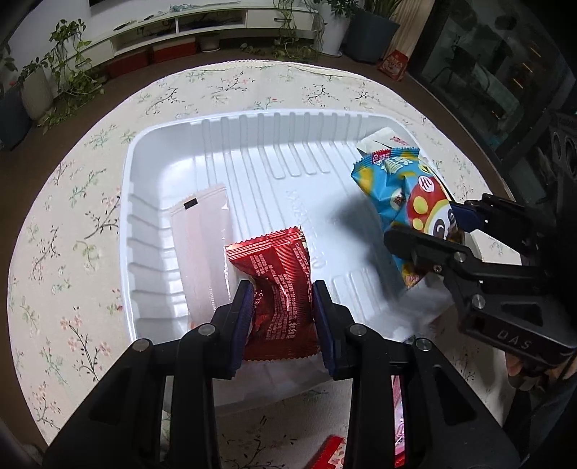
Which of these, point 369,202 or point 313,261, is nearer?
point 313,261

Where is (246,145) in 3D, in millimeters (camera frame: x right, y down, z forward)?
(-31, -77, 187)

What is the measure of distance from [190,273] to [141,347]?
69 millimetres

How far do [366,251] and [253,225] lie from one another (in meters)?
0.090

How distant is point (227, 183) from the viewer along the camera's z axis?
17.4cm

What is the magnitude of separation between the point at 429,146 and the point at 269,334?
0.313 metres

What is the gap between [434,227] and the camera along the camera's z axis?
0.372 ft

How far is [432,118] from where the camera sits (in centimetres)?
139.2

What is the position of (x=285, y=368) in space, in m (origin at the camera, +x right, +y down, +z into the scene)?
(0.003, 0.087, 0.123)

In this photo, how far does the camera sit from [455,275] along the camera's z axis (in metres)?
0.093

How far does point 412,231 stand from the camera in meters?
0.112

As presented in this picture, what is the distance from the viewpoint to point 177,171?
173 mm

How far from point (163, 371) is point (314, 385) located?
0.330ft

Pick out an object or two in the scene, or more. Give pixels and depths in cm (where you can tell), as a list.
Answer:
- white plastic tray [252,134]: 18.0 cm
- panda bag [399,194]: 12.5 cm
- floral cloth [72,223]
- pale pink packet [202,249]: 13.4 cm
- red foil snack packet [280,285]: 11.6 cm

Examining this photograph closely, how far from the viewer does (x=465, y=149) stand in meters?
1.319

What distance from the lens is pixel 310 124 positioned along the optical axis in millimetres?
191

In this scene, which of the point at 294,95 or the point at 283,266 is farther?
the point at 294,95

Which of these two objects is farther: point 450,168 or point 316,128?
point 450,168
